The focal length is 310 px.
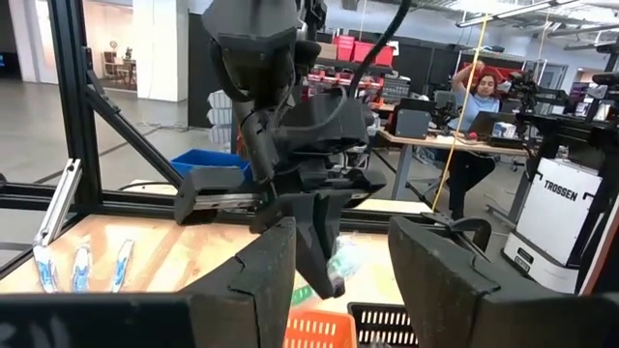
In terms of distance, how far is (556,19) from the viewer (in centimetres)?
438.2

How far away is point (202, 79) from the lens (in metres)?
3.946

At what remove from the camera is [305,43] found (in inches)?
11.39

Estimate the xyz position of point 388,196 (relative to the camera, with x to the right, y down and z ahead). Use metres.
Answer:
(0.747, 0.209, 3.015)

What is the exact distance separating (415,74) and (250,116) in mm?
4747

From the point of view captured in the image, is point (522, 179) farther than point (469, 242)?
Yes

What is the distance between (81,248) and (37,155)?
3.402 m

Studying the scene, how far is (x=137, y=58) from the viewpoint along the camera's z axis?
472.3cm

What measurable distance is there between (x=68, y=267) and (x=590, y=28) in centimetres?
622.1

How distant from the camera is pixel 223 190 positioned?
209 millimetres

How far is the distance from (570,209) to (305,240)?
2245 millimetres

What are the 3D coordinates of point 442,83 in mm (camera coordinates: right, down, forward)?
(1919, -1335, 4534)

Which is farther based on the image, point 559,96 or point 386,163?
point 386,163

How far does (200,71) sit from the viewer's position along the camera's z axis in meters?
3.913

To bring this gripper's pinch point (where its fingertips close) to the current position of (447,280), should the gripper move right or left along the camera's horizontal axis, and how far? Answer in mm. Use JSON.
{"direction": "right", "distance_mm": 19}

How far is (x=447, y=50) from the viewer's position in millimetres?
4450

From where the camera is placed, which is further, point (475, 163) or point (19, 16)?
point (19, 16)

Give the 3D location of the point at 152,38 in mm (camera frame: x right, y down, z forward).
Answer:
(-2365, -2043, 4618)

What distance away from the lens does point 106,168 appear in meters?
2.783

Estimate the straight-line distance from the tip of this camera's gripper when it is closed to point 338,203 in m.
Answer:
0.143

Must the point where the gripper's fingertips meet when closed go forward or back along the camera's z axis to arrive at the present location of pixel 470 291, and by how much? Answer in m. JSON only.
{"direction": "back", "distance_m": 0.049}

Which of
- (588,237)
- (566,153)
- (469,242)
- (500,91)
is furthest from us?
(500,91)

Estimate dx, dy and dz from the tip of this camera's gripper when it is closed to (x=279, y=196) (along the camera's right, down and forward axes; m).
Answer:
(-0.034, -0.003, 0.121)

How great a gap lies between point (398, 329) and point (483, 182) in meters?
4.074

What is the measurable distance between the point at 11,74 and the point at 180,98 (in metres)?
2.538

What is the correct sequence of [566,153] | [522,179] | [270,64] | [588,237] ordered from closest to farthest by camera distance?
[270,64] → [588,237] → [566,153] → [522,179]

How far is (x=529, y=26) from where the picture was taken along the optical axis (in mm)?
4451
